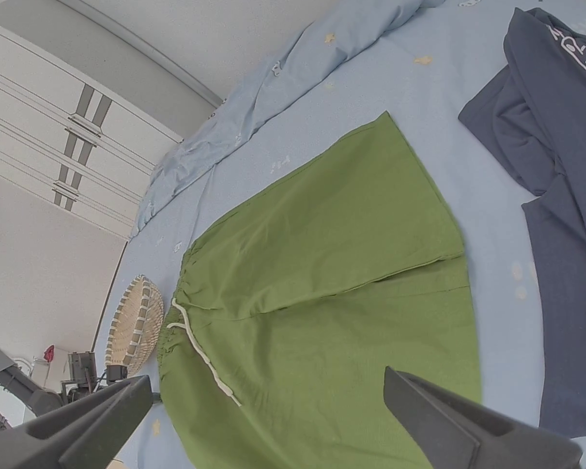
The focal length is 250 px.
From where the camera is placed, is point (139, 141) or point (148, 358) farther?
point (139, 141)

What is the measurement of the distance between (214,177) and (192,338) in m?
0.515

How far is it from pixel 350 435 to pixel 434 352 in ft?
0.352

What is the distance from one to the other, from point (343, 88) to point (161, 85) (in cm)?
139.9

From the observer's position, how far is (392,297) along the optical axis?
22.9cm

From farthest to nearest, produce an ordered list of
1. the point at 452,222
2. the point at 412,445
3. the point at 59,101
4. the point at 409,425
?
the point at 59,101
the point at 452,222
the point at 412,445
the point at 409,425

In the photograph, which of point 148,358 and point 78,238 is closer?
point 148,358

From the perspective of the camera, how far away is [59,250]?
7.215 feet

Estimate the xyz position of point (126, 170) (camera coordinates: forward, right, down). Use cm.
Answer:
(149.3, -114.0, -46.8)

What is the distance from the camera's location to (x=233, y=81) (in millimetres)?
1536

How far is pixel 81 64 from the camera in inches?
35.42

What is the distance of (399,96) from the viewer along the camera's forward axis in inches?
14.67

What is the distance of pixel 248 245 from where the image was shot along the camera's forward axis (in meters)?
0.366

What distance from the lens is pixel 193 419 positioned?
10.55 inches

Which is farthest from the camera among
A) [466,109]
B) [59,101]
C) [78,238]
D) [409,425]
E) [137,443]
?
[78,238]

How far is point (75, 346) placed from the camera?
2265 mm

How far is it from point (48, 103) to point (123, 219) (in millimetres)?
1200

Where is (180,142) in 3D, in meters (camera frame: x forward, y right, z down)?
(1.333, -0.640, -0.549)

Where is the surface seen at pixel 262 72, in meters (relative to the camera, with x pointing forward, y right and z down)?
(0.700, -0.082, -0.499)

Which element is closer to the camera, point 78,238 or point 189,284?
point 189,284

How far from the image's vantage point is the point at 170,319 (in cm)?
43.1

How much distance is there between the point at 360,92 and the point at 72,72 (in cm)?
145.9

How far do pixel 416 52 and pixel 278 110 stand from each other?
1.195 feet
